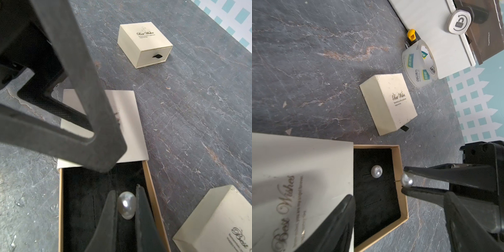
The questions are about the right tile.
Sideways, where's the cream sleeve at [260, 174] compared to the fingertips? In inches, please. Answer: 3.2 to the left
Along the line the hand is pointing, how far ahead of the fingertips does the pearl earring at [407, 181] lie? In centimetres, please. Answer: 3.0
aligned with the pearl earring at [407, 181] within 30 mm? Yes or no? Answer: yes
